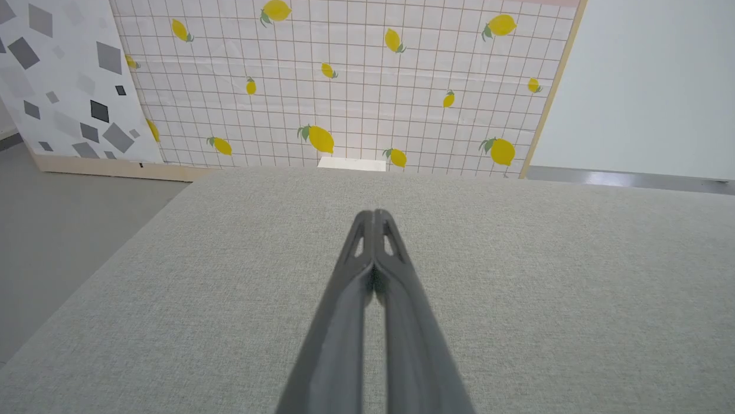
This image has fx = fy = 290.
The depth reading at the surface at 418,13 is 74 cm.
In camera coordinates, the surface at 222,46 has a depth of 80 cm.
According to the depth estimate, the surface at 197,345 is 22 cm from the camera.
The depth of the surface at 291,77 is 85 cm.
